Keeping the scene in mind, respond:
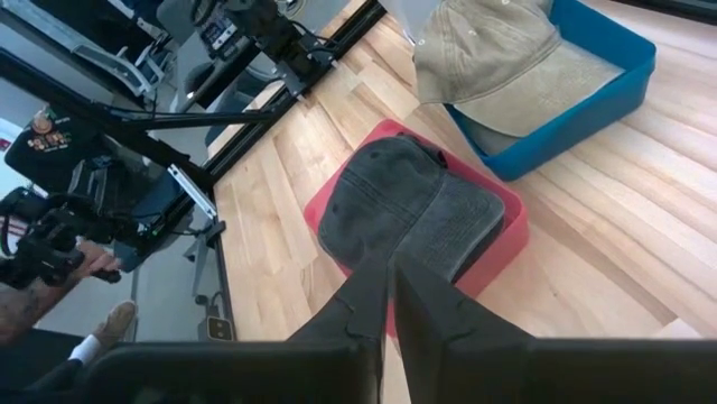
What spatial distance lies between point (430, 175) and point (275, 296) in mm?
331

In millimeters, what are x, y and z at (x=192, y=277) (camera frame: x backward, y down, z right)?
(-2325, 468, -1049)

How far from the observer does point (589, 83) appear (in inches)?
13.89

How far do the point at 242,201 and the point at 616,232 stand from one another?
0.65 m

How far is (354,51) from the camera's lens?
777mm

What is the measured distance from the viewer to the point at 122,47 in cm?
374.0

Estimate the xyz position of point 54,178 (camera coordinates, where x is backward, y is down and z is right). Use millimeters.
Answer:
(-1757, -126, -1471)

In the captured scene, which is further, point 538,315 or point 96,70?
point 96,70

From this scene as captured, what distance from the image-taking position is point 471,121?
1.430ft

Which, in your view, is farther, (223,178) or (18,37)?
(18,37)

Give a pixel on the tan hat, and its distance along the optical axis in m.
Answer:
(487, 51), 0.403 m

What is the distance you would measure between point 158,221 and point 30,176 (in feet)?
4.40

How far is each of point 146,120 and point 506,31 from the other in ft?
2.24

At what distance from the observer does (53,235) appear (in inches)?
27.68

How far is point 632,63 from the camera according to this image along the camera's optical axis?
0.36 m

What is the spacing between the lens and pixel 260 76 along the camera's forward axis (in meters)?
1.13

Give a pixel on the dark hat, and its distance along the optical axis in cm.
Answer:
(409, 213), 37.3 cm

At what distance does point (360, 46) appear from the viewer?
772 millimetres

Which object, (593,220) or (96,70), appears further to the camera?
(96,70)
